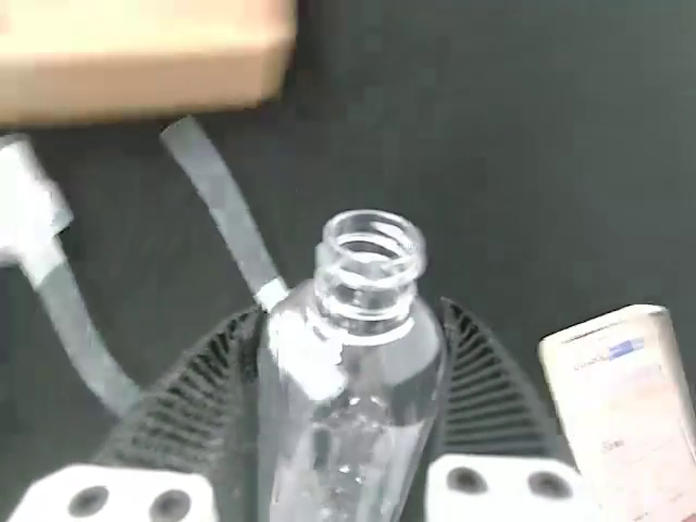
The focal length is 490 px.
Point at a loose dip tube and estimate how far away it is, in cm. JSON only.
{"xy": [218, 207], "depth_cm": 23.7}
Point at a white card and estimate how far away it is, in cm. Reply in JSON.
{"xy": [619, 381], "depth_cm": 26.7}
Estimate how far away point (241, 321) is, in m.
0.12
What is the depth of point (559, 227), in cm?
27.7
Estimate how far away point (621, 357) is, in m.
0.27
